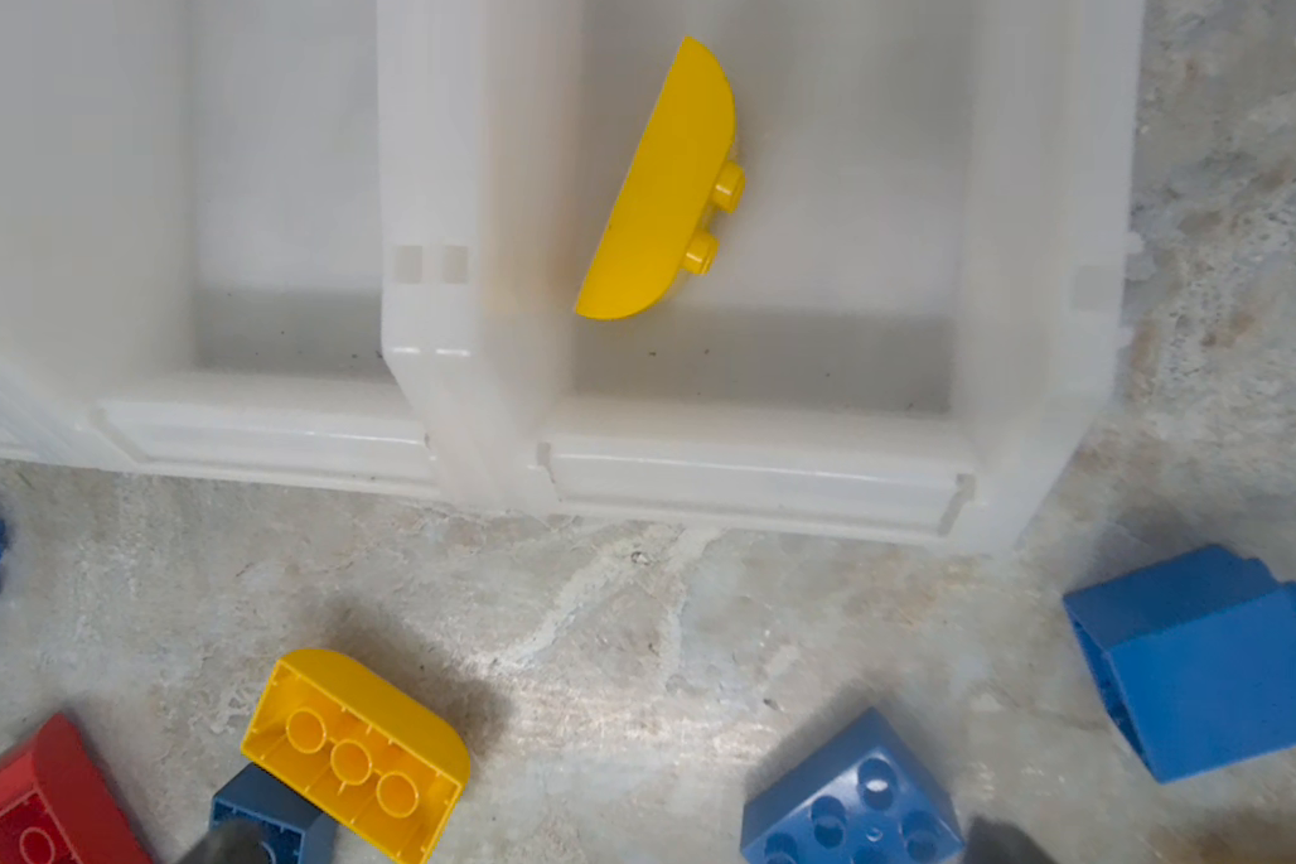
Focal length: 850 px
Operator: Camera-to-smooth blue lego at (1219,689) range? Reply in plain English.
Robot: Relative to the camera, the smooth blue lego at (1219,689) sits at a depth of 18.6 centimetres.
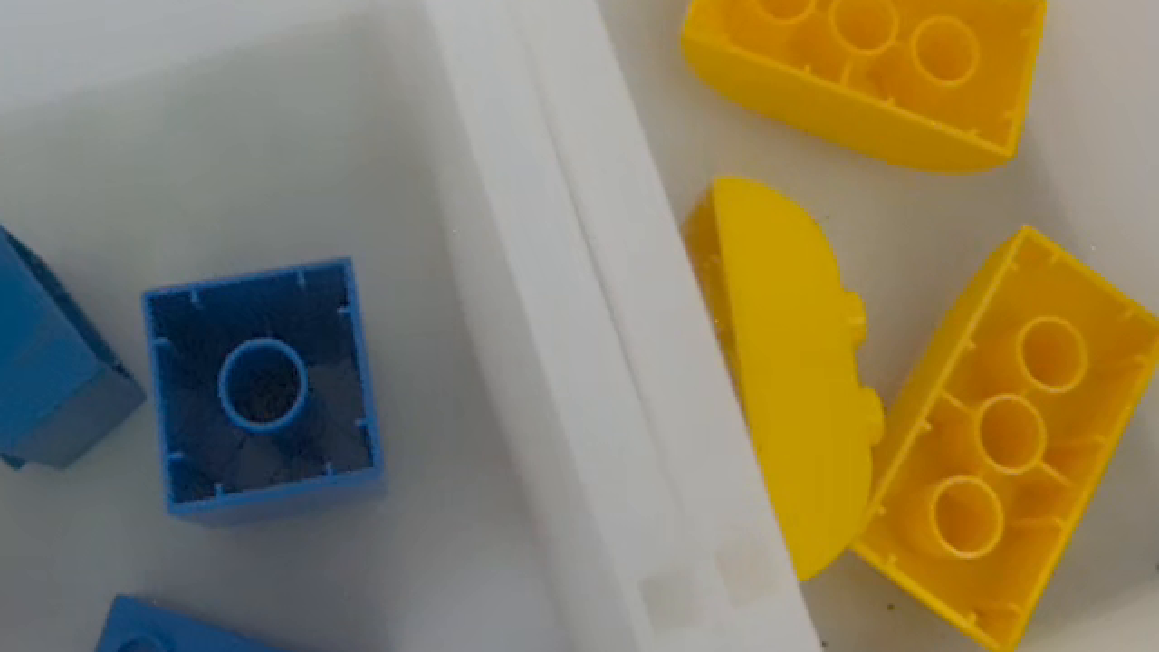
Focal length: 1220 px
Operator: Camera-to-blue brick at (261,337) range? Reply in plain English.
Robot: Relative to the camera, the blue brick at (261,337) sits at a depth of 19.2 centimetres.
